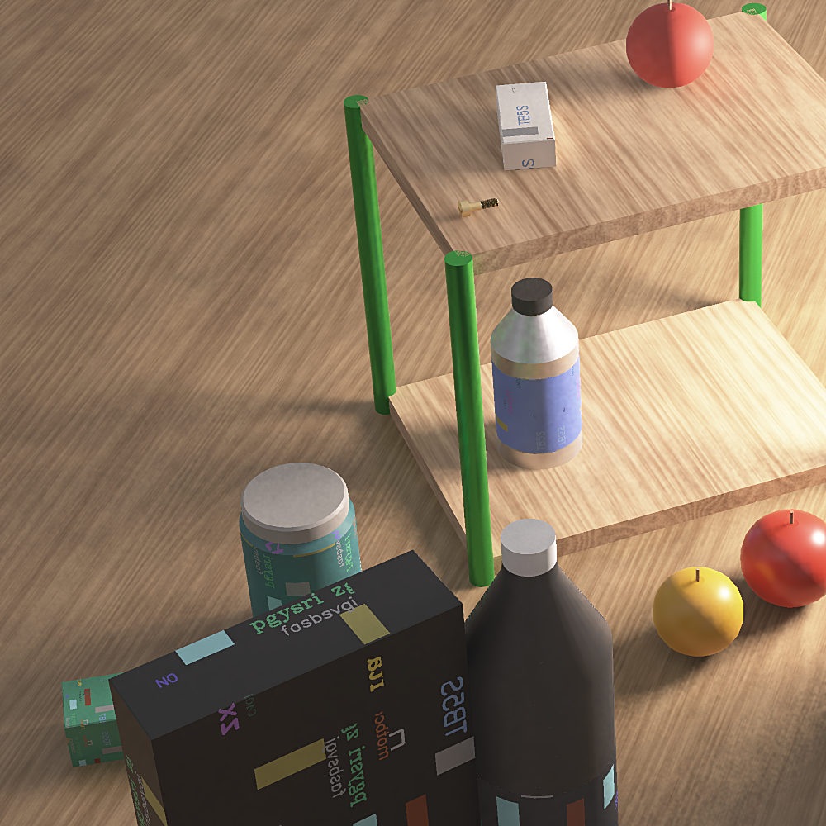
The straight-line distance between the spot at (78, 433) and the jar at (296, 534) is 0.4 m.
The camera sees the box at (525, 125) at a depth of 1.7 m.
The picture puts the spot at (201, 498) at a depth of 1.9 m.
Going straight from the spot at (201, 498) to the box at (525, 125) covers 0.4 m.
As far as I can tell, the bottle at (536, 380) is 1.8 m from the camera.
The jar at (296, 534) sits 1.6 m from the camera.
